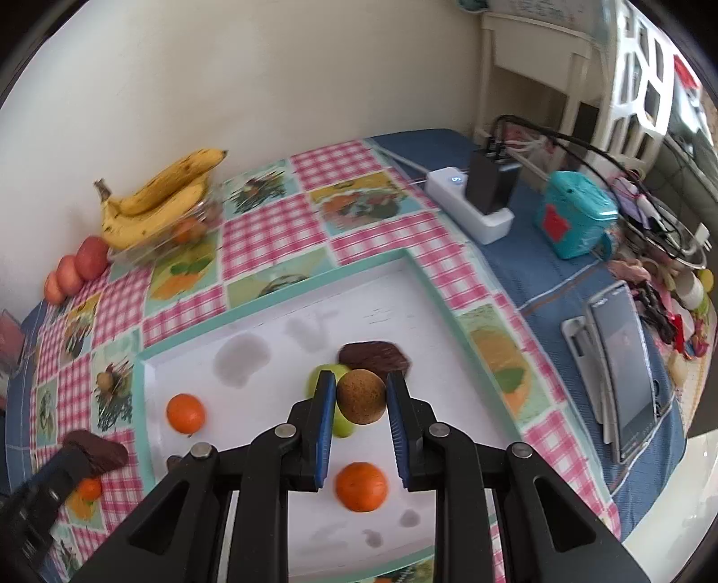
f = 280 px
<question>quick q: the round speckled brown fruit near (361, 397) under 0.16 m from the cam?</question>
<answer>Yes.</answer>
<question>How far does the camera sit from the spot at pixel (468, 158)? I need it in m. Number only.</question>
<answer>0.378</answer>
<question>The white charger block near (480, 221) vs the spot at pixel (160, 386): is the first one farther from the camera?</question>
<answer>Yes.</answer>
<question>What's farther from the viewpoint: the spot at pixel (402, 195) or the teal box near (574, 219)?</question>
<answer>spot at pixel (402, 195)</answer>
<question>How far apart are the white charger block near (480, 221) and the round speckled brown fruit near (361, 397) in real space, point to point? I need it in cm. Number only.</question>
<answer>23.2</answer>
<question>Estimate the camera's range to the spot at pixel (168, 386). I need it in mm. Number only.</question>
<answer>217</answer>
